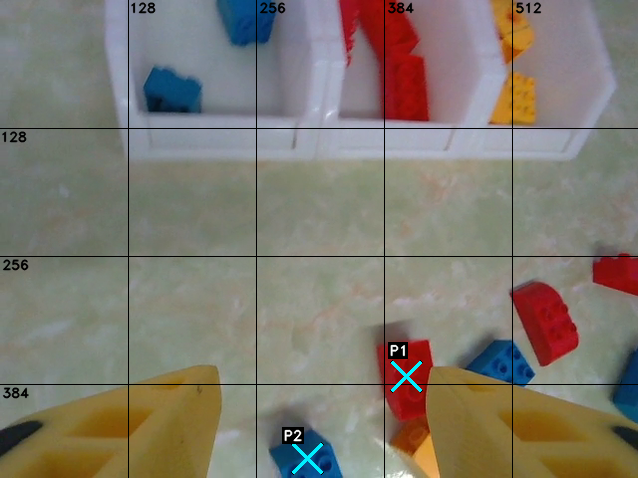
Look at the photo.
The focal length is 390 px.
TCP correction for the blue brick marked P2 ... 0.3 in to the left / 5.6 in down.
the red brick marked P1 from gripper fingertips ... 7.4 in.
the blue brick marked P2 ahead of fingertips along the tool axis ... 2.4 in.
